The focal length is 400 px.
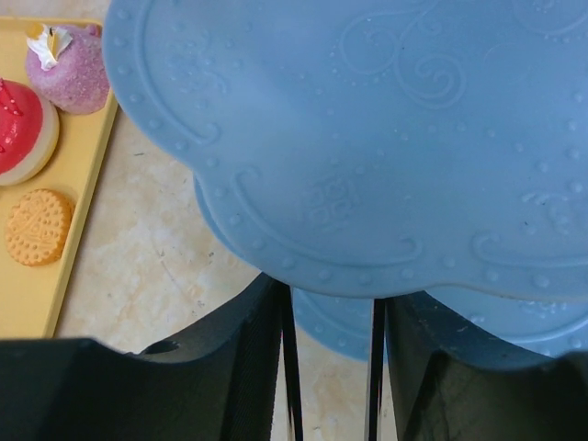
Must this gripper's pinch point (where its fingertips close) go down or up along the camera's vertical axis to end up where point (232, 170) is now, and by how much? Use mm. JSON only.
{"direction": "up", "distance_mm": 32}

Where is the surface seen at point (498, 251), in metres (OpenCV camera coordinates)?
(0.047, 0.007, 0.086)

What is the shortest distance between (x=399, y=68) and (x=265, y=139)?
4.2 centimetres

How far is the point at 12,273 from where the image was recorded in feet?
0.897

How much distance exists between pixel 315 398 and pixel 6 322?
0.204 meters

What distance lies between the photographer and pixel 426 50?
105 millimetres

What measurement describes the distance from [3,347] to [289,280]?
0.064m

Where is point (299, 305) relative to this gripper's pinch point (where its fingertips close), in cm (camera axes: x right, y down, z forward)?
(-1.2, 2.2, 4.6)

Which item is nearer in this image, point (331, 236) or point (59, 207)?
point (331, 236)

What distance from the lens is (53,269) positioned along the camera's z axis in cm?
26.3

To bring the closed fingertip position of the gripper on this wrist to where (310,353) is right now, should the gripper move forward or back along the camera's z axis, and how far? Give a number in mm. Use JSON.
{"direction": "forward", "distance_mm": 57}

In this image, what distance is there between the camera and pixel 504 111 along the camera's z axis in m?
0.095

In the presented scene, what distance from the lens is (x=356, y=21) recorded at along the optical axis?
11.2cm

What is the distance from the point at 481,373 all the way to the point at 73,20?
34.4 cm

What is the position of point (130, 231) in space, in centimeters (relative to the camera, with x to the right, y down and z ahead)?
(-10.0, 0.6, 25.4)

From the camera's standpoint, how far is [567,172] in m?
0.087

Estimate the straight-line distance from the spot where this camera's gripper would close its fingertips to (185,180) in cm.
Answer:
13.5

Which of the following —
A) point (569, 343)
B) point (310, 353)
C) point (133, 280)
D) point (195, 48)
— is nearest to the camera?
point (195, 48)

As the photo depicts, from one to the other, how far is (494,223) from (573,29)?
5.4cm

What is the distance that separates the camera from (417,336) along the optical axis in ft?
0.274

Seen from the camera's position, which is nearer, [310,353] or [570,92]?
[570,92]

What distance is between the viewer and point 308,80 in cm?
11.2

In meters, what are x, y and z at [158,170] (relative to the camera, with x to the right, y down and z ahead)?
(-0.083, -0.031, 0.256)

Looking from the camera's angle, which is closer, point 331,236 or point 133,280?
point 331,236

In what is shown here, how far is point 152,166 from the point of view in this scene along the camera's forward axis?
0.844ft

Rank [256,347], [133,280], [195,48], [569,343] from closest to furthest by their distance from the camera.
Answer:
[256,347]
[195,48]
[569,343]
[133,280]

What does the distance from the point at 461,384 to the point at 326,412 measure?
0.521ft
